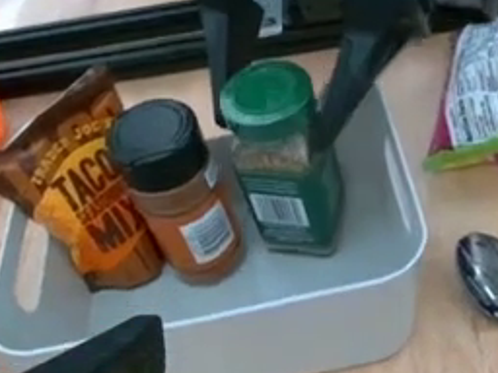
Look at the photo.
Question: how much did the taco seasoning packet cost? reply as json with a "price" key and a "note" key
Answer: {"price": null, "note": "can't tell the price from the photo"}

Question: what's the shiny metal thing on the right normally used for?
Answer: scooping or stirring food

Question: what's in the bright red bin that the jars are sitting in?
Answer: the bin is pale grey or white, not red; it holds jars and a packet

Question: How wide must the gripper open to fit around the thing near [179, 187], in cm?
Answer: Roughly 4.2 cm

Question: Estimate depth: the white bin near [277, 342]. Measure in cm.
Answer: Roughly 28.4 cm

